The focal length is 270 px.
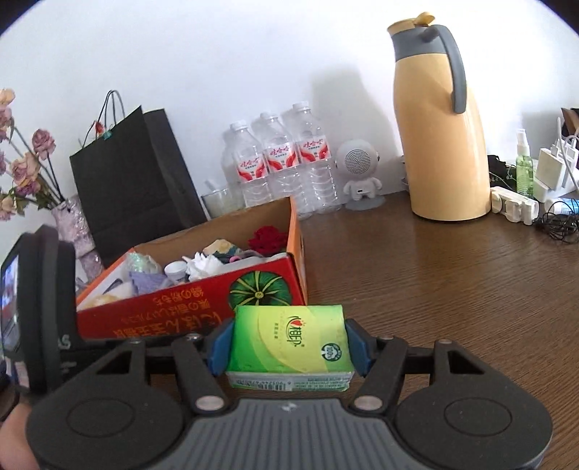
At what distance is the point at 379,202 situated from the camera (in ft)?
1.602

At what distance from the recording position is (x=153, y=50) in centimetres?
40.7

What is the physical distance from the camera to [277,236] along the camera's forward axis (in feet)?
1.315

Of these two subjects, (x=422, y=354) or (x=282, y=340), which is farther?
(x=282, y=340)

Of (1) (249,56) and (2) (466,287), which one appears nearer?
(2) (466,287)

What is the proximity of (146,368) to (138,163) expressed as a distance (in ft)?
1.573

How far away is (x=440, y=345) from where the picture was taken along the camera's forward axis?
0.081m

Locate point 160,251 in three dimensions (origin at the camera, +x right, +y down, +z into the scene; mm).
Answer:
(-242, -16, 460)

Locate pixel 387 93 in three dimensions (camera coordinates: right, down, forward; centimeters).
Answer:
(19.9, -34.3, 45.3)

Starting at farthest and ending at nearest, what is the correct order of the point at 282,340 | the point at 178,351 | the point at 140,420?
the point at 282,340 → the point at 178,351 → the point at 140,420

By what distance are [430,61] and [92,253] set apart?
2.565ft

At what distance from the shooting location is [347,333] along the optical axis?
0.392 ft

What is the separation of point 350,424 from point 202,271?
29.2cm

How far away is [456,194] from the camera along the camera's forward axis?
0.318 metres

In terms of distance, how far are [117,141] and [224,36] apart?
30.9 centimetres

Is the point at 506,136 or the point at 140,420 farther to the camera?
the point at 506,136

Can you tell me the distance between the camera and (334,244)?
1.263 ft

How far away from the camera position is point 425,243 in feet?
1.026

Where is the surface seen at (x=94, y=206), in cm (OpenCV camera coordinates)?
(-43.1, -11.7, 46.5)

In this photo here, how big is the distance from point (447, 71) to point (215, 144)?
17.92 inches

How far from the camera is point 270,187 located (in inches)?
19.95

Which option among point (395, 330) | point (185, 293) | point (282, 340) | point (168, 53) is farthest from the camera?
point (168, 53)

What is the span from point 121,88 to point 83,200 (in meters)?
0.280
